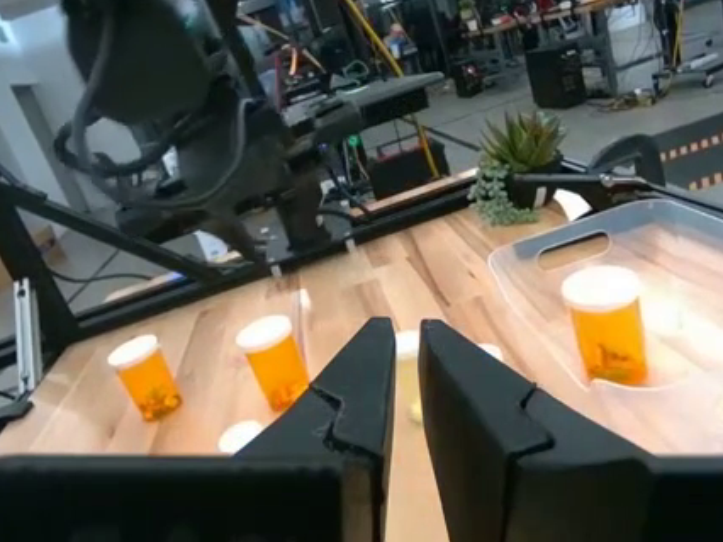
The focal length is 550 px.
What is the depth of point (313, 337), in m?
0.55
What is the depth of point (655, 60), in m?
4.35
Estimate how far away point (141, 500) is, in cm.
3.4
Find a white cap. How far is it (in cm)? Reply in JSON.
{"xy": [603, 286], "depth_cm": 34.8}
